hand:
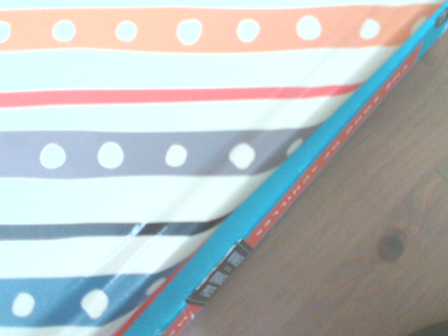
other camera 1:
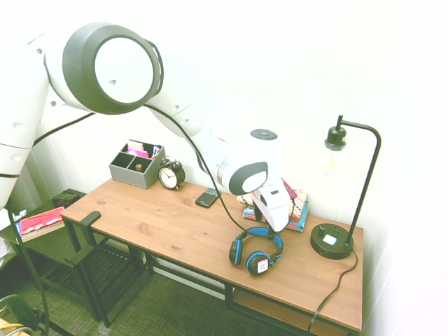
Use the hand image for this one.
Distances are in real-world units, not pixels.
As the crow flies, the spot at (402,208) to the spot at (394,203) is 3 mm.
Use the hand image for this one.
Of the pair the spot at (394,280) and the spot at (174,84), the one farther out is the spot at (394,280).
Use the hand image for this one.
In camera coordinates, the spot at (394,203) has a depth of 193 mm.
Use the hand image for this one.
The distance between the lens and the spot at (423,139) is 197 mm.
